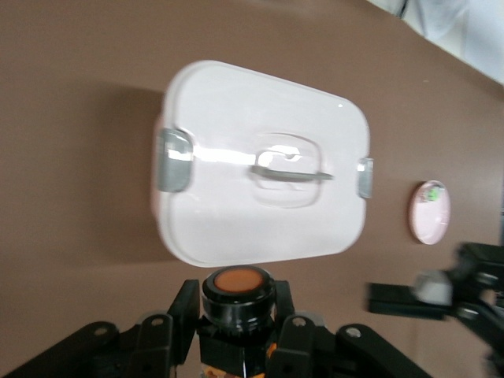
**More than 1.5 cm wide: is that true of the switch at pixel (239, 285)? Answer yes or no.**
yes

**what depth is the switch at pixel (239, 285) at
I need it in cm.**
13.7 cm

